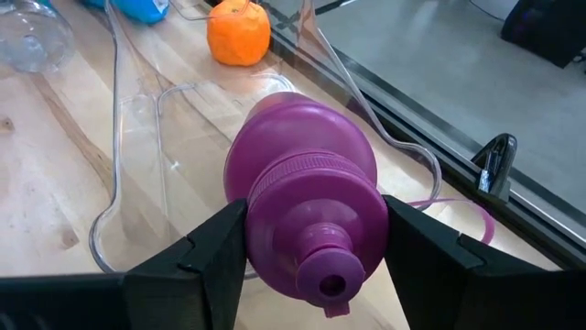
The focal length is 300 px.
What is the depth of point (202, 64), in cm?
35.5
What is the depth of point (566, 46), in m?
1.907
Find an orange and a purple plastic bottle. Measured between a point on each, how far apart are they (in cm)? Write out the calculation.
Orange: pixel (239, 30), depth ≈ 32.2 cm
Purple plastic bottle: pixel (299, 169), depth ≈ 9.1 cm
Gap in the image plane ≈ 15.8 cm
Depth gap = 32.2 - 9.1 = 23.1 cm
Total distance = √(gap in the image plane² + depth gap²) = √(15.8² + 23.1²) = 28.0 cm
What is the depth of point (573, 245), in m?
0.241
